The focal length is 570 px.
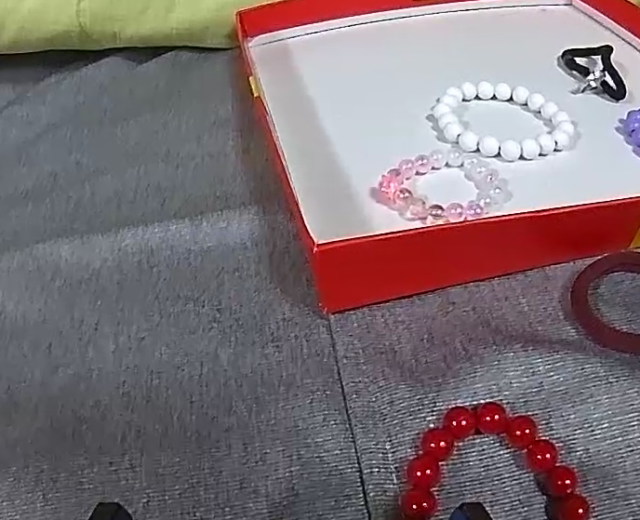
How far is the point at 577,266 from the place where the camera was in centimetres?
20.1

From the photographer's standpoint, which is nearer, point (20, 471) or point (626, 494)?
point (626, 494)

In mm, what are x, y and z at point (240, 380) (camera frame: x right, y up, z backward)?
(-26, -39, -183)

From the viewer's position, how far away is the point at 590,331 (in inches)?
6.94

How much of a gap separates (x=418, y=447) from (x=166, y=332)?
101 millimetres

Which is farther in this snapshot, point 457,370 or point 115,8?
point 115,8

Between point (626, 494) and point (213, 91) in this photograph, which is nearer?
point (626, 494)

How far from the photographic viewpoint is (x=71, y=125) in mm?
342

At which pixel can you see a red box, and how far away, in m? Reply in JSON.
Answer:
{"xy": [473, 272], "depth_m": 0.197}

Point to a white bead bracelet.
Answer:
[442,118]

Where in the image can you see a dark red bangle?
(583, 304)

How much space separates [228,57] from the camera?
0.386 meters

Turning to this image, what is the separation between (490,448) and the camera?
0.154 metres

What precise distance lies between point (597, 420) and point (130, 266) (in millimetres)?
188

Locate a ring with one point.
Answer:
[576,58]

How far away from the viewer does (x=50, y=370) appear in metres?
0.195

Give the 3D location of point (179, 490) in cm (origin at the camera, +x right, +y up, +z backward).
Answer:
(-4.2, -6.7, -15.5)

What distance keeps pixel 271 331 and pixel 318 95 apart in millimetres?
166

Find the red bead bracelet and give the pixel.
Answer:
[473,420]

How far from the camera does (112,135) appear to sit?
0.322 meters

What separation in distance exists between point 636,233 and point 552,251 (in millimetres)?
39

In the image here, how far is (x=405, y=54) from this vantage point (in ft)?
1.113
